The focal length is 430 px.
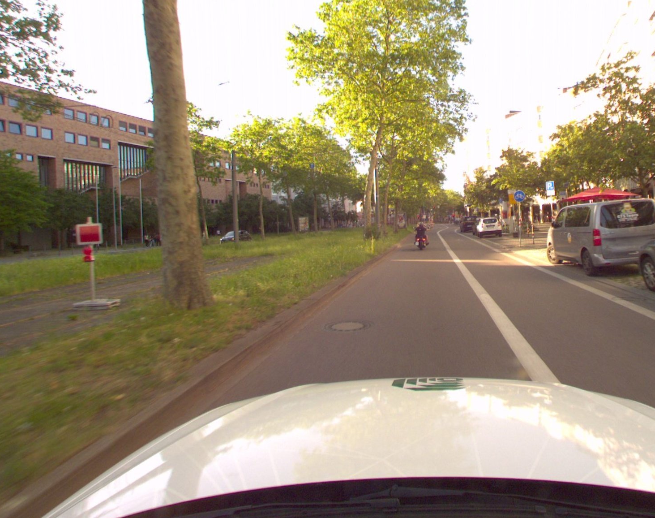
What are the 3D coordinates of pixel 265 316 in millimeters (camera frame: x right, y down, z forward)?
(-807, 800, 6811)

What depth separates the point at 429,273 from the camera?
1282cm

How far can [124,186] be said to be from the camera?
81.1 meters

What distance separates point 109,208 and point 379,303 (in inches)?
2259

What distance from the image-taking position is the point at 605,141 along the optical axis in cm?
2026

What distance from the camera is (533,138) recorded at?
233 ft

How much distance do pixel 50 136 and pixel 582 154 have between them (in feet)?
227

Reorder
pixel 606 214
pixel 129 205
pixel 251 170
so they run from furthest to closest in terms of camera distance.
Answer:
1. pixel 129 205
2. pixel 251 170
3. pixel 606 214

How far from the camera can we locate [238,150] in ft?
133

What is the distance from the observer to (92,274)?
1858 centimetres

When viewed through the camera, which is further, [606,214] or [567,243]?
[567,243]

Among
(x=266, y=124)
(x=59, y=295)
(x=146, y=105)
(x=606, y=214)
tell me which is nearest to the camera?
(x=146, y=105)

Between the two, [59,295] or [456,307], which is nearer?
[456,307]

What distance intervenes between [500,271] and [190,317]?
30.0 ft

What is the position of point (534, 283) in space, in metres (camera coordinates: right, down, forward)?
(4.93, 0.62, 9.64)

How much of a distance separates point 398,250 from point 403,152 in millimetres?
15331

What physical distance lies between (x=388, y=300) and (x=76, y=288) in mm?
11359

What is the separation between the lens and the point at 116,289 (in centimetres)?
1477

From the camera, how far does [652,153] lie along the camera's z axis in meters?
16.4

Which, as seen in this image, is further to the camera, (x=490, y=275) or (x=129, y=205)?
(x=129, y=205)

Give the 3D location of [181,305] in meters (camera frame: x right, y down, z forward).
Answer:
(-2.00, 0.64, 7.05)

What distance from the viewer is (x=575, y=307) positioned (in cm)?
682

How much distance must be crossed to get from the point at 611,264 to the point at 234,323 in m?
8.54
